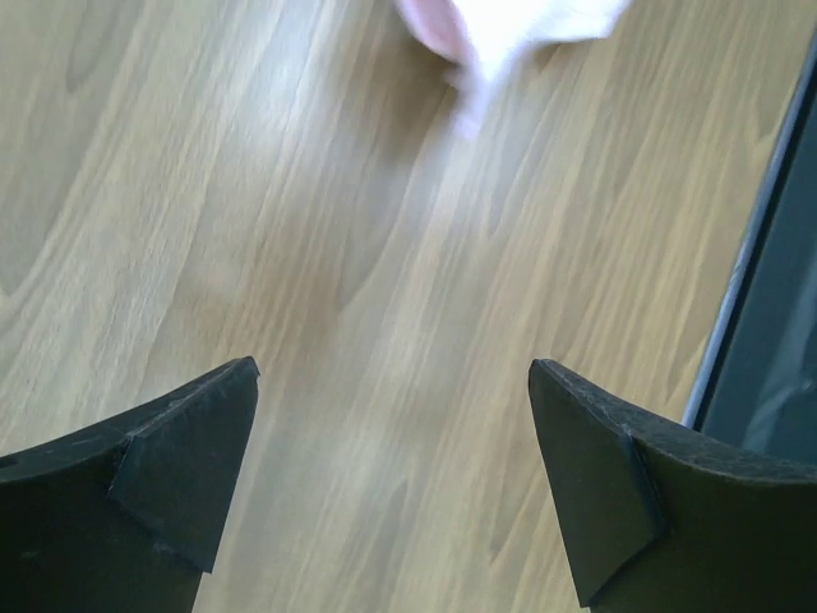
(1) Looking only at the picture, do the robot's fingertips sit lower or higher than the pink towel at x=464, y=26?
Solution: Lower.
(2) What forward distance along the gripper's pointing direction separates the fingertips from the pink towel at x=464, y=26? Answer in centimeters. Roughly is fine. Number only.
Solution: 18
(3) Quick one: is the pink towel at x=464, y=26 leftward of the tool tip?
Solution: No.
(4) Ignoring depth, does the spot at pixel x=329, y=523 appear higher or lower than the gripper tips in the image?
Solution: Lower.
